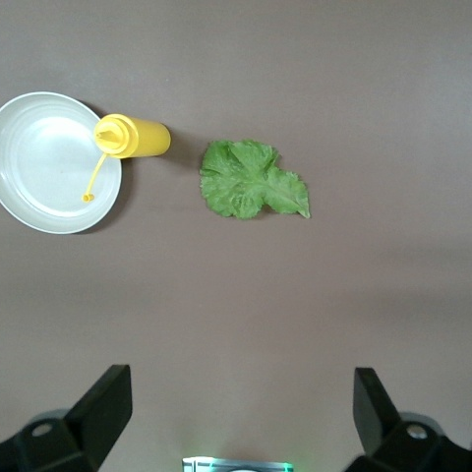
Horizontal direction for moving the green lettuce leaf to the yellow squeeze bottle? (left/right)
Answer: left
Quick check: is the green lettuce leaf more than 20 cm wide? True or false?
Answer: false
